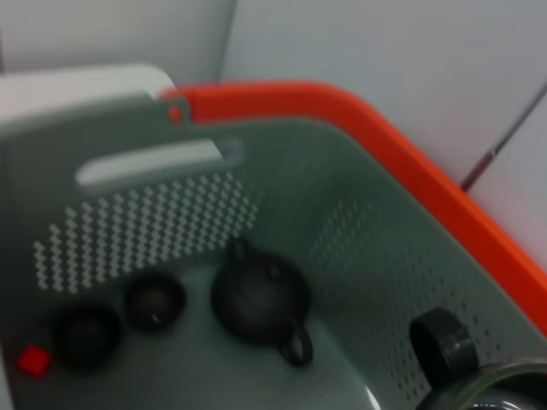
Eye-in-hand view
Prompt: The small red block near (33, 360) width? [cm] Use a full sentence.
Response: Width-wise, the small red block near (33, 360) comes in at 2.1 cm.

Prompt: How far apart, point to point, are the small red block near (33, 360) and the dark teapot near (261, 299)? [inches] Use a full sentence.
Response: distance from the small red block near (33, 360) to the dark teapot near (261, 299) is roughly 6.3 in

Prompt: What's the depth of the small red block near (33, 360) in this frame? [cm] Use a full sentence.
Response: Looking through the camera, the small red block near (33, 360) is about 35.6 cm away.

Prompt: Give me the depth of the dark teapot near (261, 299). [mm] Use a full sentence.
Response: The distance from the camera to the dark teapot near (261, 299) is 392 mm.

